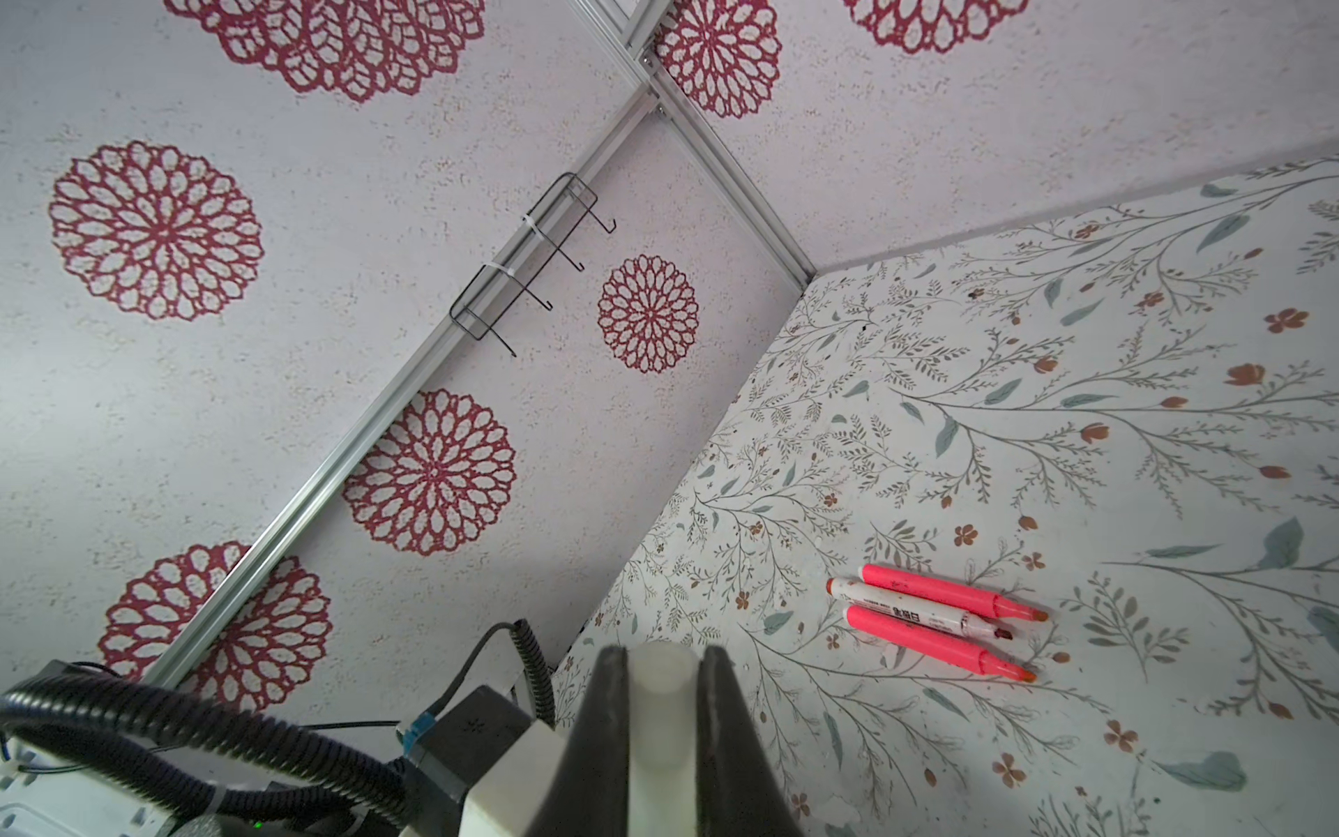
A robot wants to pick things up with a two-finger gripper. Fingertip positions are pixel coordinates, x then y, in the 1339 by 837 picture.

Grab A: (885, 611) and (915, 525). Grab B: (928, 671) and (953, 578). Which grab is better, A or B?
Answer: B

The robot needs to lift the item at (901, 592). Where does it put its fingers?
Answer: [[907, 668], [935, 568]]

